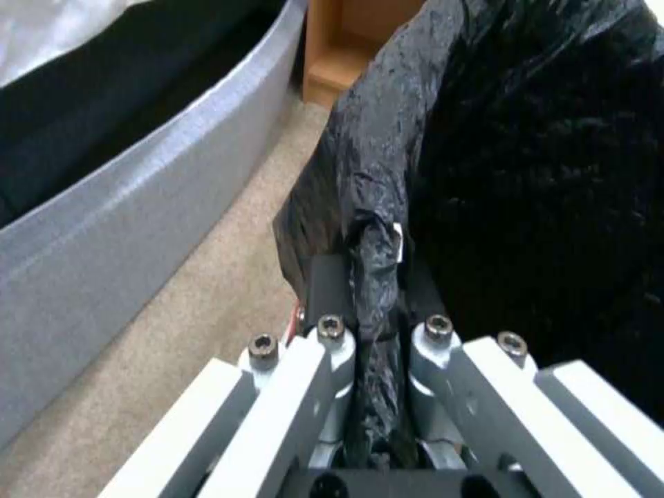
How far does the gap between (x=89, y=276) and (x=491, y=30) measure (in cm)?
46.2

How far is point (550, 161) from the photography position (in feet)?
0.58

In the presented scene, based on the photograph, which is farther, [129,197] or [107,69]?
[129,197]

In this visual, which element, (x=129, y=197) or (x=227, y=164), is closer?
(x=129, y=197)

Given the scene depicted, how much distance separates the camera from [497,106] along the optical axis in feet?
0.55

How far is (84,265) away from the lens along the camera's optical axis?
0.40 meters

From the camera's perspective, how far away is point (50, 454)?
0.42 metres

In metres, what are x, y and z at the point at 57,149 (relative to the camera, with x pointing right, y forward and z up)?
(-0.265, 0.323, 0.072)

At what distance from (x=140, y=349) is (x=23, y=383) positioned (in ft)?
0.45

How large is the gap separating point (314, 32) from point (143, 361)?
2.226ft

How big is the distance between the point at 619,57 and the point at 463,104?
0.216 ft

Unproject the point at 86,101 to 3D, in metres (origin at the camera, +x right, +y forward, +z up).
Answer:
(-0.247, 0.337, 0.111)

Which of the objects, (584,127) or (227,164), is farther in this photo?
(227,164)

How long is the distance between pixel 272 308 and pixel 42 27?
0.40m

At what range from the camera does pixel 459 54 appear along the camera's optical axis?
0.460 feet

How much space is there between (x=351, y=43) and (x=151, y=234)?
75.5 centimetres

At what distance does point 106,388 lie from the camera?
0.47 meters

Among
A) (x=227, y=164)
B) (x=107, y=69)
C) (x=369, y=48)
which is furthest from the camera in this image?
(x=369, y=48)

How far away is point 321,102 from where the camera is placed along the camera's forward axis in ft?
3.06

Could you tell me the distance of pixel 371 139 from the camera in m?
0.11

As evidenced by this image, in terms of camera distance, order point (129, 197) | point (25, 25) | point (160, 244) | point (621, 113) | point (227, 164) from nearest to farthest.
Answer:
point (621, 113) → point (25, 25) → point (129, 197) → point (160, 244) → point (227, 164)

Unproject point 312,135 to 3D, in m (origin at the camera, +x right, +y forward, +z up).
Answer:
(-0.049, 0.853, 0.214)

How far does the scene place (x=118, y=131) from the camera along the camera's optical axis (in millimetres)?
391
